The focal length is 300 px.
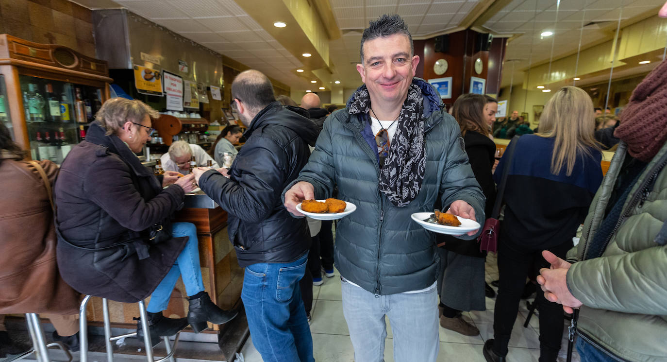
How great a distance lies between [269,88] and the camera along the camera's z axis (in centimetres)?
166

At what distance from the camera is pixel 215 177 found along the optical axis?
1.54 meters

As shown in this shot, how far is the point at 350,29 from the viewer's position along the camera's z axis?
563 cm

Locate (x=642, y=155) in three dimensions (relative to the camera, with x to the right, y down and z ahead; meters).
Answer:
(0.88, -0.07, 0.86)

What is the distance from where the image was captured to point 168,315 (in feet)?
7.24

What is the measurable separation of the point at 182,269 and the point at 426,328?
1452 millimetres

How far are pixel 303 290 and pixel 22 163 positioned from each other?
1918 millimetres

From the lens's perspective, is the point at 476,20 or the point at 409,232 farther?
the point at 476,20

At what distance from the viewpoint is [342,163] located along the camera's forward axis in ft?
4.26

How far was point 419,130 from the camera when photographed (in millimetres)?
1212

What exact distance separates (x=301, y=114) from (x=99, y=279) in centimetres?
139

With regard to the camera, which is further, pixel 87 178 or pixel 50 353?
pixel 50 353

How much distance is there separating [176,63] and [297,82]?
615cm

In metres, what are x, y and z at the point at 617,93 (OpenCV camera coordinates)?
(4.19, -1.29, 4.46)

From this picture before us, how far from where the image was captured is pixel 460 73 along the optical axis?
589 cm

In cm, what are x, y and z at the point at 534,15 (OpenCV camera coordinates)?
(339, -280, 511)

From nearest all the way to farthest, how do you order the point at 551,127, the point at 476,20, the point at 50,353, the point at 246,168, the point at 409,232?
1. the point at 409,232
2. the point at 246,168
3. the point at 551,127
4. the point at 50,353
5. the point at 476,20

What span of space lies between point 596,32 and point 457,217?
745 cm

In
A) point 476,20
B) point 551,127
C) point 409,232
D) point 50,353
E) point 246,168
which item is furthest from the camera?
point 476,20

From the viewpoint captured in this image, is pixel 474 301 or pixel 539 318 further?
pixel 474 301

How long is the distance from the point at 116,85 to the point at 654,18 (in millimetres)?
7318

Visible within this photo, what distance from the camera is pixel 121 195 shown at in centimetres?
147

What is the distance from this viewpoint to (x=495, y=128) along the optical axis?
8062 mm
